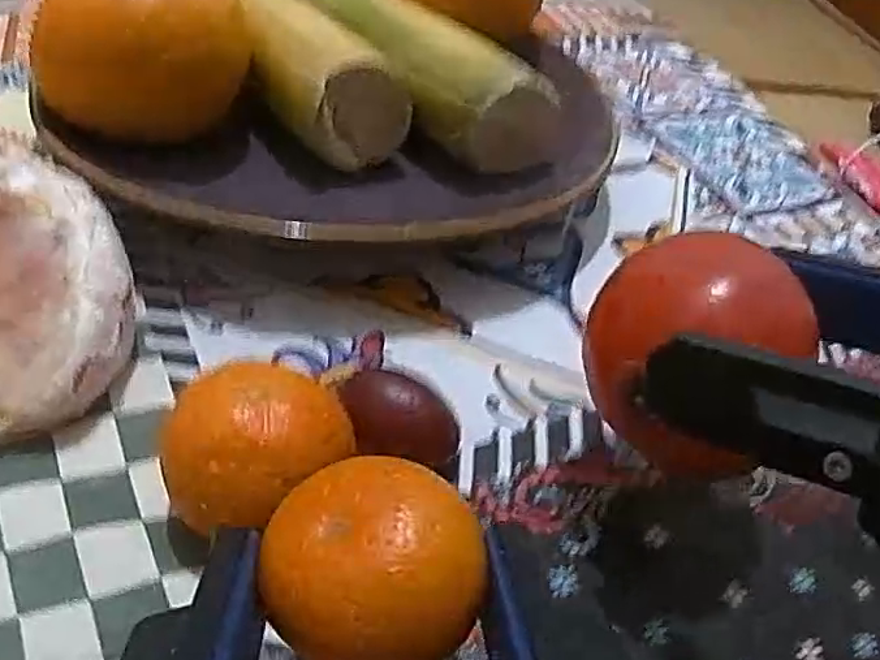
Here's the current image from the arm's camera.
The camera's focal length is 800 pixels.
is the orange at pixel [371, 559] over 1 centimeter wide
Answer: Yes.
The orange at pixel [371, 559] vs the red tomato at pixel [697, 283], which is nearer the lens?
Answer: orange
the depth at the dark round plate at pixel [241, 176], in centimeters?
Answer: 23.0
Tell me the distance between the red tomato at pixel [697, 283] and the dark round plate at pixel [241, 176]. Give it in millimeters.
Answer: 139
